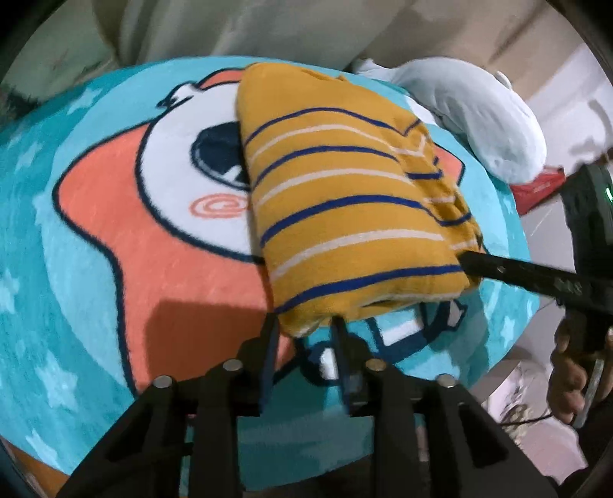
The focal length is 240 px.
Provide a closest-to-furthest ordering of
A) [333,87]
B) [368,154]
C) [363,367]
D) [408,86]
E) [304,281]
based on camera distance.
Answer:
[363,367]
[304,281]
[368,154]
[333,87]
[408,86]

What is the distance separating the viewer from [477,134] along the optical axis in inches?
11.77

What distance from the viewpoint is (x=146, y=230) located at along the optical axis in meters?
0.147

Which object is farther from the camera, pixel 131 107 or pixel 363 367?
pixel 131 107

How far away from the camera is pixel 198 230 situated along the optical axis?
160 millimetres

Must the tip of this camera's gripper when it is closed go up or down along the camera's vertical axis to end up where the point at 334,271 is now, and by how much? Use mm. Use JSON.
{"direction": "up", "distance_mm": 28}

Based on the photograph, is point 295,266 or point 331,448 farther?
point 331,448

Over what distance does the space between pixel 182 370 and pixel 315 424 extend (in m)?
0.106

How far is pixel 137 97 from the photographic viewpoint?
0.557ft

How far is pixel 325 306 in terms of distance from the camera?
0.113 m

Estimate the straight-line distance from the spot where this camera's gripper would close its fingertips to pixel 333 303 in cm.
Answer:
2.5

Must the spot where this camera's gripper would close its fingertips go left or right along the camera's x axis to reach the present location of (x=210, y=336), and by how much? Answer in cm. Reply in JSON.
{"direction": "left", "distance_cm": 6.5}

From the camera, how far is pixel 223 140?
0.603 ft

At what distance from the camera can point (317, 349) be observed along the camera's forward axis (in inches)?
6.57

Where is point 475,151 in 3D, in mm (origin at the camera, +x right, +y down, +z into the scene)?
(320, -204, 330)

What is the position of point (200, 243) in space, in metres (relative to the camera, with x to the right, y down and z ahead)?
(-0.077, -0.010, 0.158)

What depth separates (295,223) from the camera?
0.405ft

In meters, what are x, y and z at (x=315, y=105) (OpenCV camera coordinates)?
(0.007, -0.114, 0.149)

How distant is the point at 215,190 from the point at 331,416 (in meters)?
0.200

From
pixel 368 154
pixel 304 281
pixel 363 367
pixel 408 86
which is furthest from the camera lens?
pixel 408 86

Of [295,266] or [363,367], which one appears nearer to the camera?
[363,367]

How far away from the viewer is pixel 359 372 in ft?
0.242

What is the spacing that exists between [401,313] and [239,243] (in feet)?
0.502

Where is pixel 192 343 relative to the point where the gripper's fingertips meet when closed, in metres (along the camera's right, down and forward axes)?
(-0.078, 0.023, 0.008)

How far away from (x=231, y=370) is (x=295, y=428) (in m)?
0.117

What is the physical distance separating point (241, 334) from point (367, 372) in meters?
0.105

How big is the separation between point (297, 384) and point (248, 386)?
0.101m
